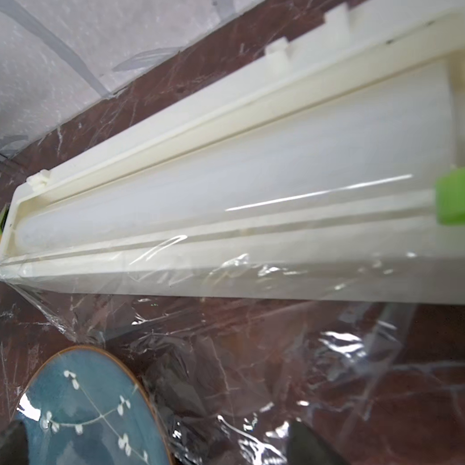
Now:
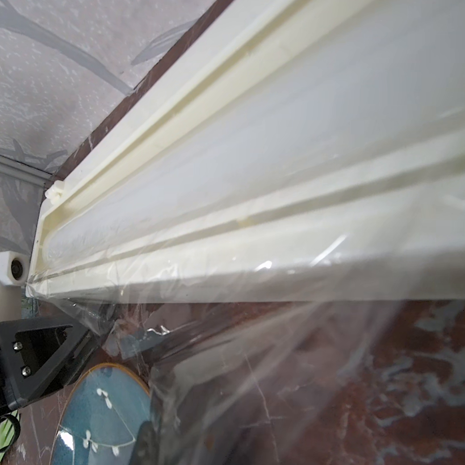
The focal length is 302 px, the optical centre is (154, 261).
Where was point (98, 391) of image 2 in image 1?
[65, 373]
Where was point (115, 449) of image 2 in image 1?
[78, 427]
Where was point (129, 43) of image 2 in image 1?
[114, 51]
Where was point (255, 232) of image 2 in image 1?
[257, 239]
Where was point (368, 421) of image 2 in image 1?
[303, 386]
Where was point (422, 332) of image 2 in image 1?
[342, 323]
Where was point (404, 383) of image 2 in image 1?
[328, 359]
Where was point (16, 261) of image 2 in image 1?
moved
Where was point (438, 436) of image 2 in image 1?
[347, 393]
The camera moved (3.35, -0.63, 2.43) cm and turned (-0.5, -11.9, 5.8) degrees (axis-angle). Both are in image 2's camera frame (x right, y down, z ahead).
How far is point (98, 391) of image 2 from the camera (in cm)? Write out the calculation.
Same point in image 1: (65, 373)
Lens distortion: small, but non-square pixels can throw off triangulation
Depth by eye ~ 24.6 cm
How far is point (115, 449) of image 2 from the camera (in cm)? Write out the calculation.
Same point in image 1: (78, 427)
Lens distortion: small, but non-square pixels can throw off triangulation
Depth by eye ~ 23.5 cm
